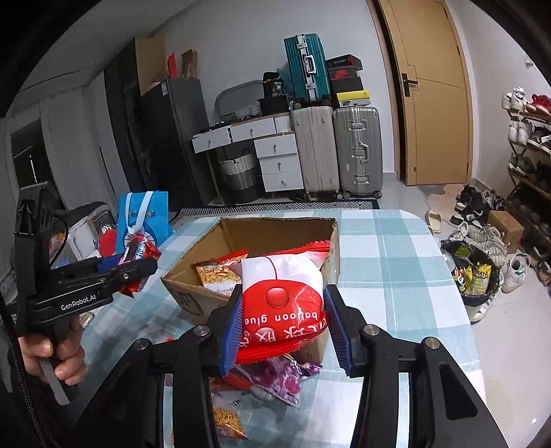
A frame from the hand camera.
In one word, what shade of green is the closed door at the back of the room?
Brown
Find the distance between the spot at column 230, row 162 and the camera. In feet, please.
6 feet
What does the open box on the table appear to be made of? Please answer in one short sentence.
The open box appears to be made of cardboard.
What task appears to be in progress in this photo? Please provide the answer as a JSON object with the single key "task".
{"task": "moving packaged items into or out of an open box on a table"}
